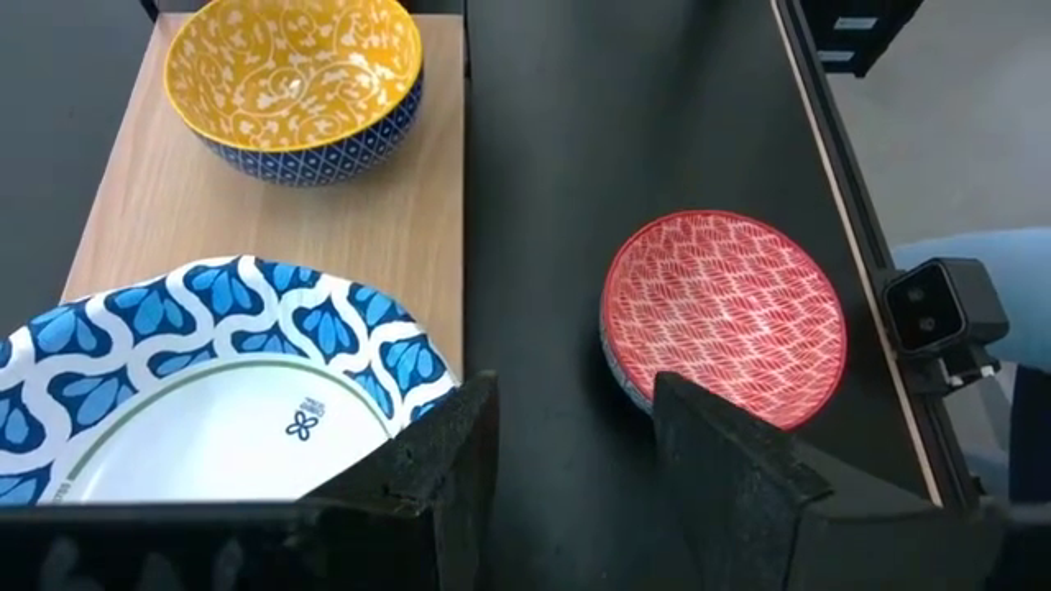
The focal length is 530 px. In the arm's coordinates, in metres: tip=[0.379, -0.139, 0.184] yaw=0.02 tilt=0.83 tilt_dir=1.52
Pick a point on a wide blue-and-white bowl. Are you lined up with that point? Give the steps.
Wide blue-and-white bowl: pixel (235, 314)
Going straight down, the gripper lands at: (526, 501)
Error right in the picture ≈ -0.118 m
Error up in the picture ≈ 0.056 m
Picture right, in the arm's axes = (cos(yaw), sin(yaw)) = (cos(0.02), sin(0.02)) = (1.000, 0.020)
Picture up, in the arm's axes = (-sin(yaw), cos(yaw)) = (-0.020, 1.000)
Move = error right × picture right + error up × picture up = -0.118 × (1.000, 0.020) + 0.056 × (-0.020, 1.000) = (-0.119, 0.054) m
New position = tip + move = (0.379, -0.139) + (-0.119, 0.054) = (0.260, -0.085) m
Length of the move = √((-0.119)² + 0.054²) = 0.131 m
Lined up (within 0.02 m)? 0.131 ≥ 0.02, so no
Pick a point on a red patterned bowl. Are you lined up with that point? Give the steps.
Red patterned bowl: pixel (720, 304)
Going straight down, the gripper lands at: (526, 501)
Error right in the picture ≈ 0.114 m
Error up in the picture ≈ 0.108 m
Picture right, in the arm's axes = (cos(yaw), sin(yaw)) = (cos(0.02), sin(0.02)) = (1.000, 0.020)
Picture up, in the arm's axes = (-sin(yaw), cos(yaw)) = (-0.020, 1.000)
Move = error right × picture right + error up × picture up = 0.114 × (1.000, 0.020) + 0.108 × (-0.020, 1.000) = (0.112, 0.110) m
New position = tip + move = (0.379, -0.139) + (0.112, 0.110) = (0.491, -0.029) m
Length of the move = √(0.112² + 0.110²) = 0.157 m
Lined up (within 0.02 m)? 0.157 ≥ 0.02, so no
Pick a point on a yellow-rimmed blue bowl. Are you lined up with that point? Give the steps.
Yellow-rimmed blue bowl: pixel (293, 73)
Going straight down, the gripper lands at: (526, 501)
Error right in the picture ≈ -0.135 m
Error up in the picture ≈ 0.218 m
Picture right, in the arm's axes = (cos(yaw), sin(yaw)) = (cos(0.02), sin(0.02)) = (1.000, 0.020)
Picture up, in the arm's axes = (-sin(yaw), cos(yaw)) = (-0.020, 1.000)
Move = error right × picture right + error up × picture up = -0.135 × (1.000, 0.020) + 0.218 × (-0.020, 1.000) = (-0.139, 0.215) m
New position = tip + move = (0.379, -0.139) + (-0.139, 0.215) = (0.240, 0.076) m
Length of the move = √((-0.139)² + 0.215²) = 0.256 m
Lined up (within 0.02 m)? 0.256 ≥ 0.02, so no
